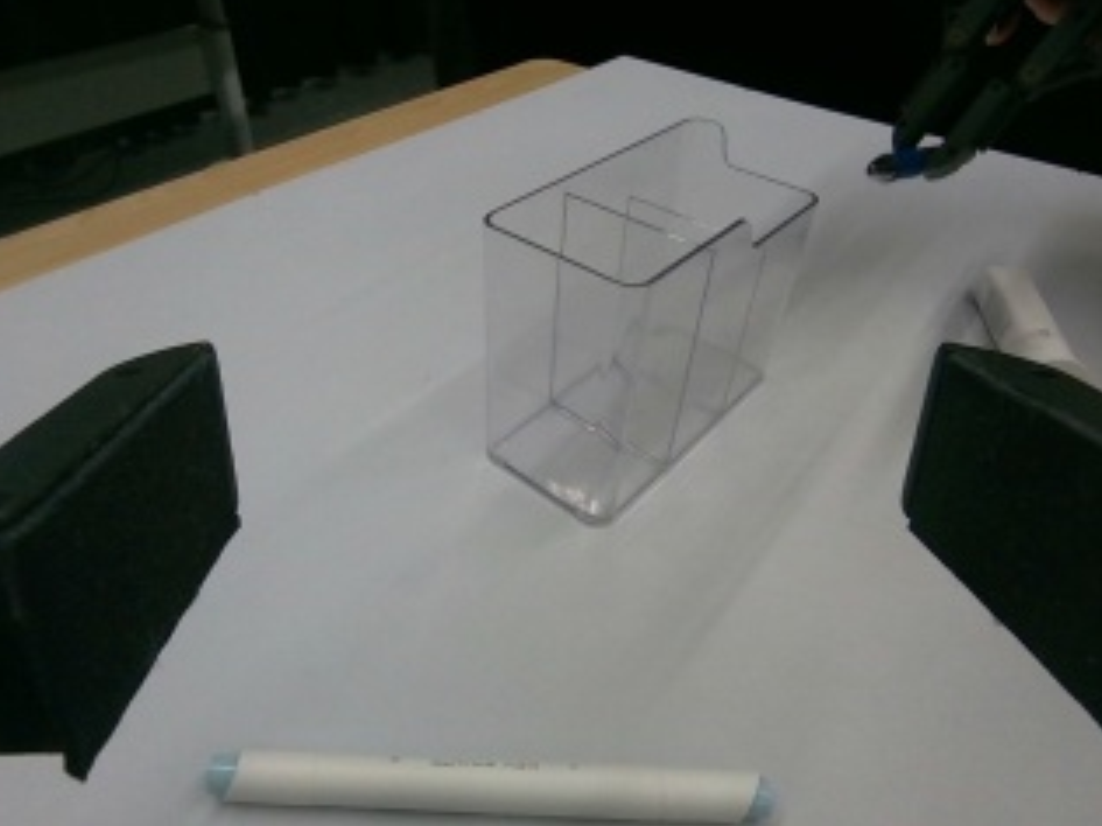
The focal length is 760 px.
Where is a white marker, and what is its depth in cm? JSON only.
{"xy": [537, 789], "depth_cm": 19.7}
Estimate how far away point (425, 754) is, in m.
0.21
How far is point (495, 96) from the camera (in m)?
0.65
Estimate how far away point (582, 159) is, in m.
0.52
